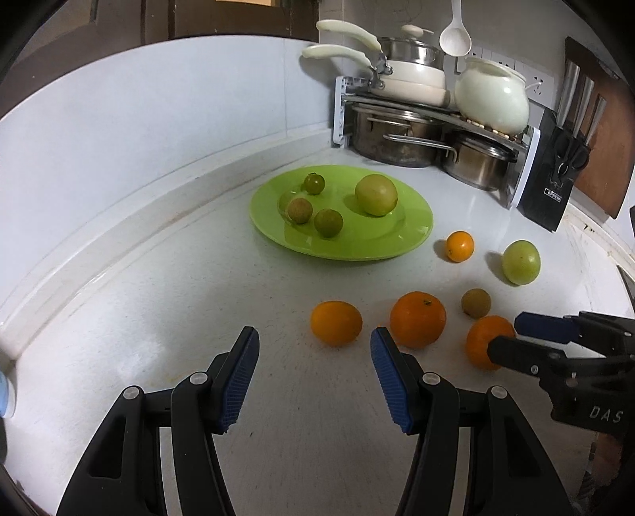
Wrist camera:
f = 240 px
Determine the distance from the spot at pixel (276, 66) to the spot at pixel (252, 354).
(A) 0.77 m (B) 0.43 m
-> (B) 0.43 m
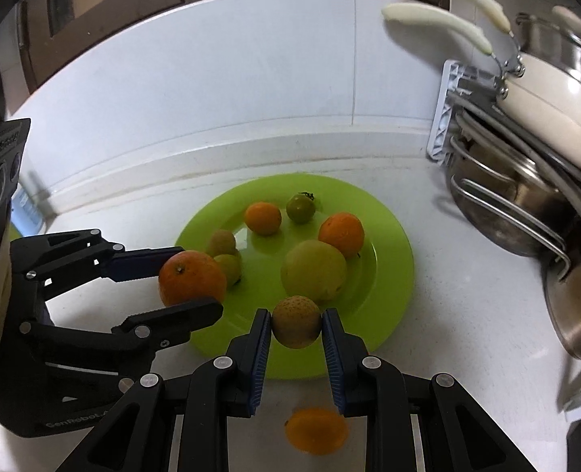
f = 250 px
Determine the distance from the spot at pixel (316, 249) to the spot at pixel (113, 88).
(A) 0.35 m (B) 0.55 m (C) 0.22 m
-> (A) 0.35 m
